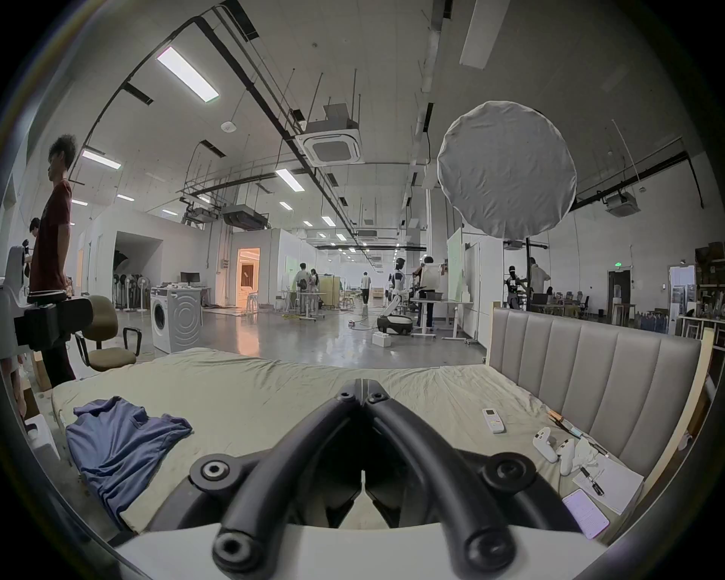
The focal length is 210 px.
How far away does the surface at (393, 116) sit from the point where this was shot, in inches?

166.2 in

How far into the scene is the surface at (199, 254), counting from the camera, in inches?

257.4 in

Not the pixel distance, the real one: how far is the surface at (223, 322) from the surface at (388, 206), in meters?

7.262 m

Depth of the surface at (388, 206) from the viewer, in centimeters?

834.5 cm

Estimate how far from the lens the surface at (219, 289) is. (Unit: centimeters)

676.9 cm

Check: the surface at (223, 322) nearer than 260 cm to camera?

no

